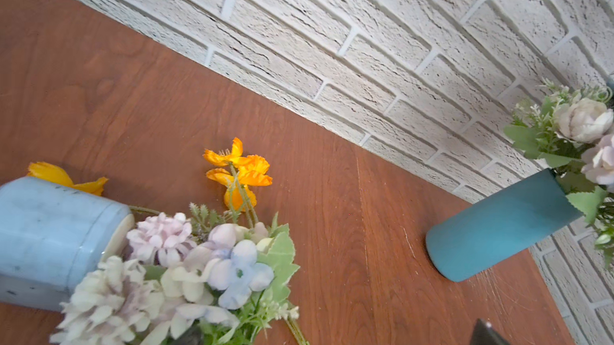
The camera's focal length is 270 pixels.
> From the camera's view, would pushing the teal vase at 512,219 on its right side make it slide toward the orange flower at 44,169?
Yes.
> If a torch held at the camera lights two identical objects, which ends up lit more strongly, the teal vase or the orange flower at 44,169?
The orange flower.
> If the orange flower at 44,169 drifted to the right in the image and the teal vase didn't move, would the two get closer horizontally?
Yes.
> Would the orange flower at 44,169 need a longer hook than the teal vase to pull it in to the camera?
No.
